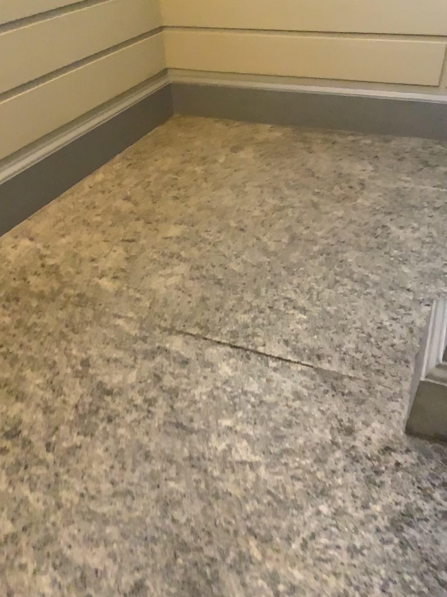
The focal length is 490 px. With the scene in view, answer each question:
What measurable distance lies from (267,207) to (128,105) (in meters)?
1.49

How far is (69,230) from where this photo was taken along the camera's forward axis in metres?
2.76

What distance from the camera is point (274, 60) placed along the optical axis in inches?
143

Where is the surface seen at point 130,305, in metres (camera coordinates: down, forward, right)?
(0.06, 2.20, -0.41)

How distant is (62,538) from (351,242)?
1.84m

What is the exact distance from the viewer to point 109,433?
1.66 m

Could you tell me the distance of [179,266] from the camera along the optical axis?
243 centimetres

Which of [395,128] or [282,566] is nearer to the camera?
[282,566]

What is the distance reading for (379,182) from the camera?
9.95 feet

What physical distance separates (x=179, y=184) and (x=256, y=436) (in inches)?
77.0

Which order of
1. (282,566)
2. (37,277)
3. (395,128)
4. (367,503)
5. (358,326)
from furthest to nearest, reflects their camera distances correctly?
(395,128) → (37,277) → (358,326) → (367,503) → (282,566)

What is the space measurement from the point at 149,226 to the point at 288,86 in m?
1.73

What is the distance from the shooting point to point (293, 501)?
144 centimetres

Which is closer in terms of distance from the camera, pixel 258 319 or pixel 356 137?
pixel 258 319

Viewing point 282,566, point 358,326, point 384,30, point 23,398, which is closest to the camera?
point 282,566

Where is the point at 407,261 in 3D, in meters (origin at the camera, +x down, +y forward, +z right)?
(-0.15, 2.37, 0.89)

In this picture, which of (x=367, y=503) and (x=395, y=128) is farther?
(x=395, y=128)

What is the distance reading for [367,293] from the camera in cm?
218

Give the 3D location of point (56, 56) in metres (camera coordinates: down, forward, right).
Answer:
(-1.37, 2.87, -0.97)

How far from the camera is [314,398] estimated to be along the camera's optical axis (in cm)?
173

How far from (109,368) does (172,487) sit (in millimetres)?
578

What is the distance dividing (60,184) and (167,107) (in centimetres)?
141

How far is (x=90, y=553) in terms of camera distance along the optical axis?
53.5 inches
